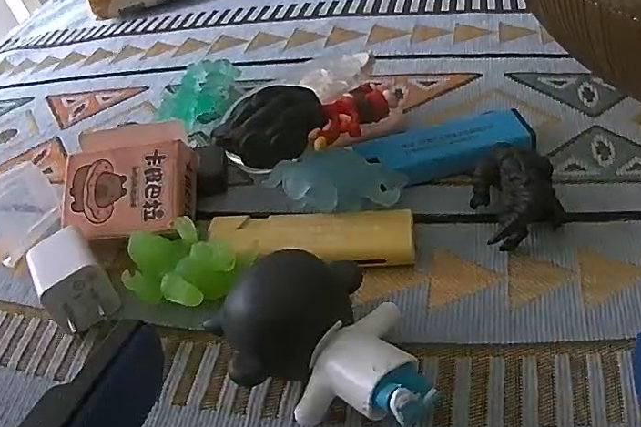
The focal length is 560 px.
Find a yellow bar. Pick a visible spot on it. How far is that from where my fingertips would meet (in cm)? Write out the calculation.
Where the fingertips would meet: at (398, 318), depth ~ 12.9 cm
Yellow bar: at (330, 238), depth ~ 19.7 cm
Forward = object depth - fingertip depth = 19.7 - 12.9 = 6.8 cm
Right of the fingertips ~ -2.4 cm
Down from the fingertips ~ -1.0 cm
Total distance = sqrt(forward**2 + right**2 + down**2) = sqrt(6.8**2 + (-2.4)**2 + (-1.0)**2) = 7.3 cm
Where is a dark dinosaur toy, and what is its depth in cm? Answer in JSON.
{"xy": [516, 197], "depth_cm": 19.3}
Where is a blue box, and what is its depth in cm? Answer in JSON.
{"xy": [448, 142], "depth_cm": 23.2}
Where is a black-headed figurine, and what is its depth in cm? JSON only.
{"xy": [311, 324], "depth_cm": 15.1}
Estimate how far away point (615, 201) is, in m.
0.214
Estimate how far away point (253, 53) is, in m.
0.335
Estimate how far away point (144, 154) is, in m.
0.212
